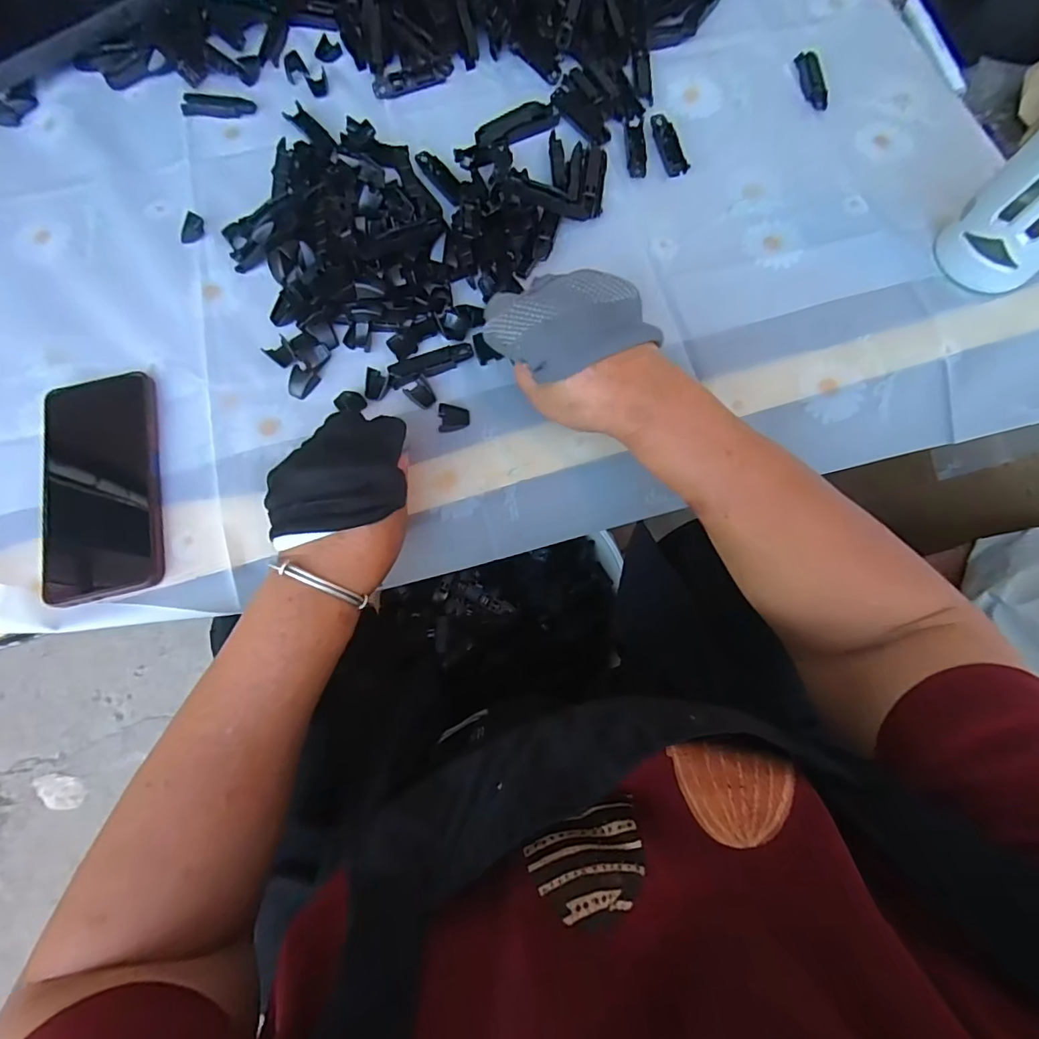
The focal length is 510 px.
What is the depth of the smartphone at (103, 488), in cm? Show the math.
Opposite edges: (100, 378), (100, 600)
Real size across the line of sight ~ 16.1 cm
Size in pixels = 600 - 378 = 222 px
Distance from the camera = focal length * real size / size in pixels = 510 * 16.1 / 222 = 37.0 cm
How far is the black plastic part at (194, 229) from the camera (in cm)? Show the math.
Opposite edges: (189, 211), (189, 244)
Real size across the line of sight ~ 2.8 cm
Size in pixels = 244 - 211 = 33 px
Distance from the camera = focal length * real size / size in pixels = 510 * 2.8 / 33 = 43.3 cm
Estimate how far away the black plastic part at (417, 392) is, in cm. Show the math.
Opposite edges: (410, 381), (430, 408)
Real size across the line of sight ~ 2.5 cm
Size in pixels = sqrt((430 - 410)**2 + (408 - 381)**2) = 34 px
Distance from the camera = focal length * real size / size in pixels = 510 * 2.5 / 34 = 37.5 cm
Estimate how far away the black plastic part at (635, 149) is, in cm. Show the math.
Opposite edges: (636, 121), (641, 178)
Real size across the line of sight ~ 4.9 cm
Size in pixels = sqrt((641 - 636)**2 + (178 - 121)**2) = 57 px
Distance from the camera = focal length * real size / size in pixels = 510 * 4.9 / 57 = 43.8 cm
